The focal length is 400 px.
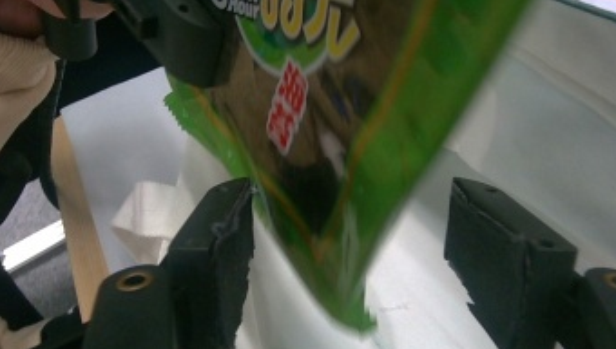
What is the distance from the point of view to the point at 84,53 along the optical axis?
211 mm

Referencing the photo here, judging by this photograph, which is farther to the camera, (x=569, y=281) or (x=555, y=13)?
(x=555, y=13)

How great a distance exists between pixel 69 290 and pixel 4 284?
2.316ft

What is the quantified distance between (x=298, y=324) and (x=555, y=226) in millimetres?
131

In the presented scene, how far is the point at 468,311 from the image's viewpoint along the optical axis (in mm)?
204

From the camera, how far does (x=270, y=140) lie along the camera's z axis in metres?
0.080

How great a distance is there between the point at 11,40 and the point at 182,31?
0.547 feet

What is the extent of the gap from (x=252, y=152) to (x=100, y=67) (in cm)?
44.3

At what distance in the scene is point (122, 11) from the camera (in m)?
0.096

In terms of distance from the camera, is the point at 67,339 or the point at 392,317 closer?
the point at 67,339

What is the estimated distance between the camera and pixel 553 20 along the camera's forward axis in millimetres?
147

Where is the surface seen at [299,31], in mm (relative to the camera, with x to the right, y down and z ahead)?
(-1, -22, 62)

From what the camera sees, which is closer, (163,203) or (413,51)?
(413,51)

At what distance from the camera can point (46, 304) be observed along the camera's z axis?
3.293ft

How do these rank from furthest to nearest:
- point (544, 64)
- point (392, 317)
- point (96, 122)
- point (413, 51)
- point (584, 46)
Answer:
point (96, 122) → point (392, 317) → point (544, 64) → point (584, 46) → point (413, 51)

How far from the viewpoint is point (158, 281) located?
0.078 meters

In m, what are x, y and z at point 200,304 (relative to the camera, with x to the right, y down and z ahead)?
(-0.022, 0.027, 0.082)

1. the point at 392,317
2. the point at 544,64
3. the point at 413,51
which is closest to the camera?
the point at 413,51

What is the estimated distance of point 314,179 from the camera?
0.071 metres

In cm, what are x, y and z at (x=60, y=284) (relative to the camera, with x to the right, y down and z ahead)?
(-64.9, 29.1, 103.2)

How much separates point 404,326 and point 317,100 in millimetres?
177

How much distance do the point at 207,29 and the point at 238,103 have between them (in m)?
0.017

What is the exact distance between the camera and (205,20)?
0.085 m
